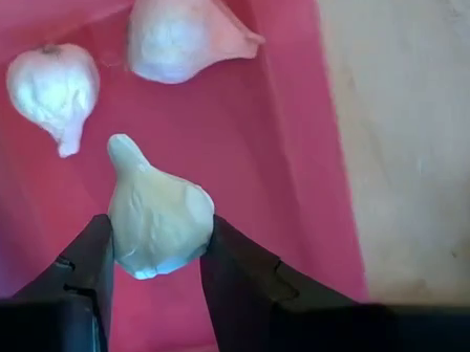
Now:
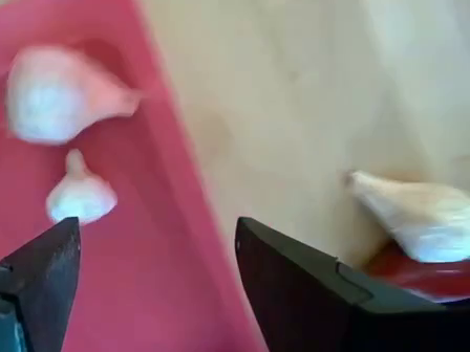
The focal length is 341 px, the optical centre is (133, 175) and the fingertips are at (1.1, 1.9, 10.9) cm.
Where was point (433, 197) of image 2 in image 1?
out of view
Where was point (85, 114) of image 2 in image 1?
[207, 53]
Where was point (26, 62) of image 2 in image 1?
out of view
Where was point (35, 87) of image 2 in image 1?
[161, 21]
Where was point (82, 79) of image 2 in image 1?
[208, 15]
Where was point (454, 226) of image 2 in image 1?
out of view
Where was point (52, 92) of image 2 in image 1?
[178, 27]
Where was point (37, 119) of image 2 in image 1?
[158, 56]
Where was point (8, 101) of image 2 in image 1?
[132, 35]
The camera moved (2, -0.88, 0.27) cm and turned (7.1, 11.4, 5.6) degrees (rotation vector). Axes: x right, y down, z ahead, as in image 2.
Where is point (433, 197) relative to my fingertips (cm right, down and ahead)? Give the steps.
Same point in image 1: out of view, so can't triangulate
Depth ~ 19.1 cm
Right of the camera ~ 17.1 cm
Down from the camera ~ 1.3 cm
From the fingertips = (right, down, depth) - fingertips = (17.1, 1.3, 19.1) - (1.1, 1.9, 10.9) = (16.0, -0.6, 8.2) cm
Between the fingers? no
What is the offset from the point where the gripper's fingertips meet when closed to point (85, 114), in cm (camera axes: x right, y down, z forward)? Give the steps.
Same point in image 1: (207, 53)
Lens distortion: small
With the camera's turn undone = (207, 53) rotated by (-7.1, -11.4, -5.6) degrees = (127, 98)
Parallax in x = 127 - 85 = 42 px
Pixels from centre = 127 - 133 = -6 px
Depth = (focal length * move right - pixels from centre * move ahead) / parallax = (341 * 2 - (-6) * 0.27) / 42 = (682 - (-1.62)) / 42 = 683.62 / 42 = 16.3 cm
Right of the camera = (x - centre x) * depth / focal length = (85 - 133) * 16.3 / 341 = -2.3 cm
Down from the camera = (y - centre y) * depth / focal length = (114 - 175) * 16.3 / 341 = -2.9 cm
From the fingertips = (right, down, depth) - fingertips = (-2.3, -2.9, 16.3) - (1.1, 1.9, 10.9) = (-3.4, -4.8, 5.4) cm
Between the fingers? no
